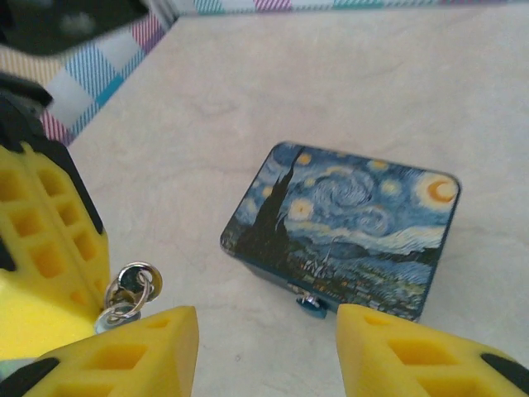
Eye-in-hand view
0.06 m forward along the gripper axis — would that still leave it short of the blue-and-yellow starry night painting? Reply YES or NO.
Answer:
YES
